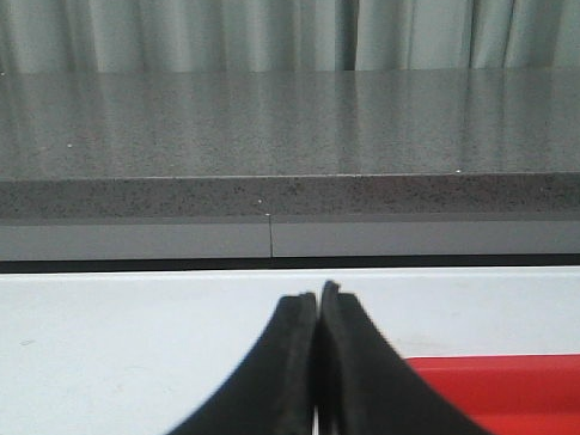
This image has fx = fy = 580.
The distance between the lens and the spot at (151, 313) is 514 millimetres.
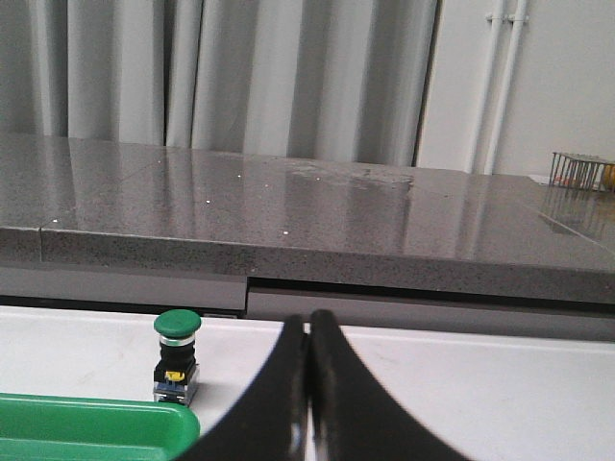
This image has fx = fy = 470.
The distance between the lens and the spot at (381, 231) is 621 millimetres.
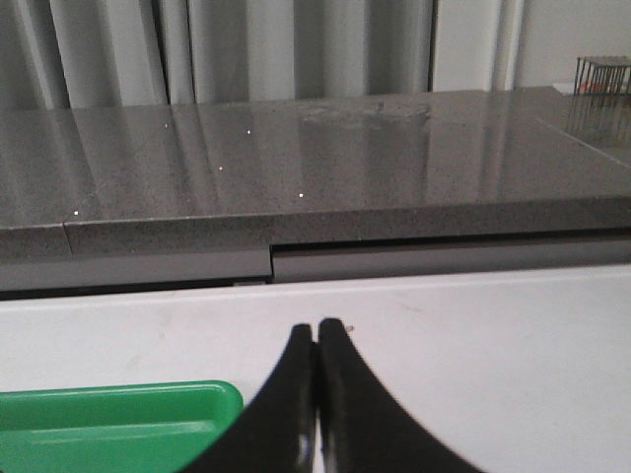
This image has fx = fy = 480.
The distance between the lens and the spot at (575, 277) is 585 millimetres.
